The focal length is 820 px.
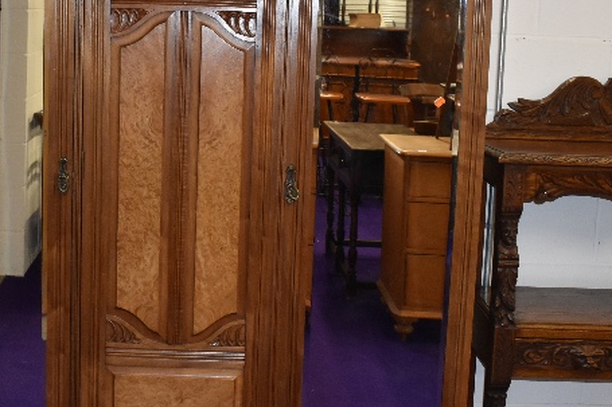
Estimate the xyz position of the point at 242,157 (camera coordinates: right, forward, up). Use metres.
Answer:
(-0.16, 2.11, 0.12)

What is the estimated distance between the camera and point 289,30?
6.71 feet

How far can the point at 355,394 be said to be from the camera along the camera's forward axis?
2.29m

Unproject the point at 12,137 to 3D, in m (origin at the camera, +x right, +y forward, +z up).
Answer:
(-0.75, 2.06, 0.17)

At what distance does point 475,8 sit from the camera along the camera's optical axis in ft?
6.82

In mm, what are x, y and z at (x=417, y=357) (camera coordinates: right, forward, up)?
(297, 2318, -415)

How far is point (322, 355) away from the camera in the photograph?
2238 mm

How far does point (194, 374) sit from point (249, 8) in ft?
3.17

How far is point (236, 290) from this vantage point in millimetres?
2181

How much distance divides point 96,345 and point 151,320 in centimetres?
16

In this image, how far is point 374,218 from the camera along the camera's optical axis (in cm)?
227

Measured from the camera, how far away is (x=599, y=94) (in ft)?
8.32

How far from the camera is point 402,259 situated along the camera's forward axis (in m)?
2.27

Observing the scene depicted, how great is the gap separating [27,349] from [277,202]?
0.77 m

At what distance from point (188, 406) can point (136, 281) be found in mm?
366

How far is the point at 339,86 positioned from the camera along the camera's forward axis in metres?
2.12

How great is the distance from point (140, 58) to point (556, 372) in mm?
1391

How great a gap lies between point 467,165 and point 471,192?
0.23ft
